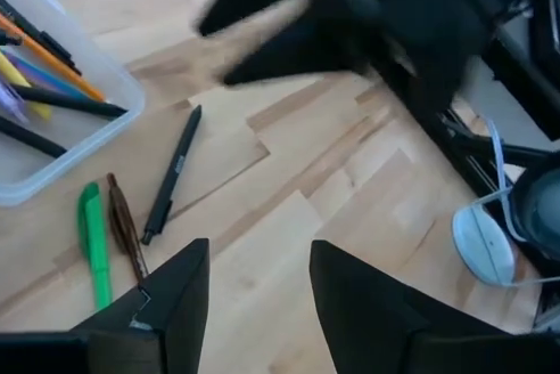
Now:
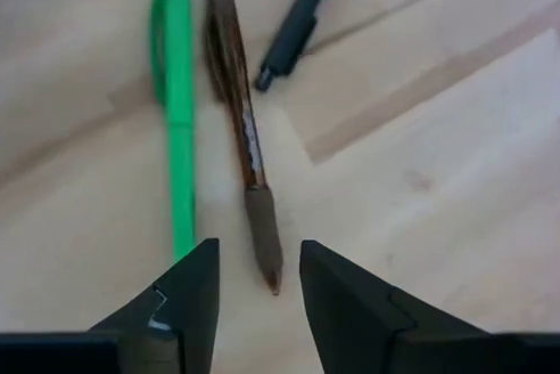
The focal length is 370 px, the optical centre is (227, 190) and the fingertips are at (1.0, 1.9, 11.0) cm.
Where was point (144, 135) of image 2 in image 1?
[77, 280]
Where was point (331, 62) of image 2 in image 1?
[184, 223]
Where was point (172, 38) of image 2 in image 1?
[92, 222]
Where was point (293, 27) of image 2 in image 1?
[159, 207]
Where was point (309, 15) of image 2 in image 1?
[167, 199]
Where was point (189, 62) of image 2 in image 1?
[102, 233]
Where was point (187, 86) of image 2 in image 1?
[102, 246]
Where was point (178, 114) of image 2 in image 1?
[98, 264]
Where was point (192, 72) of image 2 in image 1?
[105, 238]
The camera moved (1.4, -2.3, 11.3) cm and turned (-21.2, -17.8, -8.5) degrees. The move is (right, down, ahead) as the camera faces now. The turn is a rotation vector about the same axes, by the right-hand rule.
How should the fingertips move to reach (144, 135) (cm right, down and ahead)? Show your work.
In image 1: (77, 280)
Lens distortion: small
Corrected for the turn = (77, 280) rotated by (21.2, 17.8, 8.5) degrees = (200, 126)
Disparity in x = 200 - 144 = 56 px
Pixels from centre = 200 - 227 = -27 px
Depth = (focal length * move right - pixels from centre * move ahead) / disparity = (370 * 1.4 - (-27) * 11.3) / 56 = (518 - (-305.1)) / 56 = 823.1 / 56 = 14.7 cm
Right of the camera = (x - centre x) * depth / focal length = (144 - 227) * 14.7 / 370 = -3.3 cm
Down from the camera = (y - centre y) * depth / focal length = (135 - 190) * 14.7 / 370 = -2.2 cm
Offset = (right, down, depth) - fingertips = (-3.3, -2.2, 14.7) - (1.0, 1.9, 11.0) = (-4.3, -4.1, 3.7) cm
Between the fingers? no
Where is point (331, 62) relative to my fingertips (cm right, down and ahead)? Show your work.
In image 1: (184, 223)
Lens distortion: small
Corrected for the turn = (184, 223) rotated by (21.2, 17.8, 8.5) degrees = (308, 84)
Disparity in x = 308 - 331 = -23 px
Pixels from centre = 308 - 227 = 81 px
Depth = (focal length * move right - pixels from centre * move ahead) / disparity = (370 * 1.4 - 81 * 11.3) / (-23) = (518 - 915.3) / (-23) = -397.3 / (-23) = 17.3 cm
Right of the camera = (x - centre x) * depth / focal length = (331 - 227) * 17.3 / 370 = 4.9 cm
Down from the camera = (y - centre y) * depth / focal length = (62 - 190) * 17.3 / 370 = -6.0 cm
Offset = (right, down, depth) - fingertips = (4.9, -6.0, 17.3) - (1.0, 1.9, 11.0) = (3.9, -7.9, 6.3) cm
Between the fingers? no
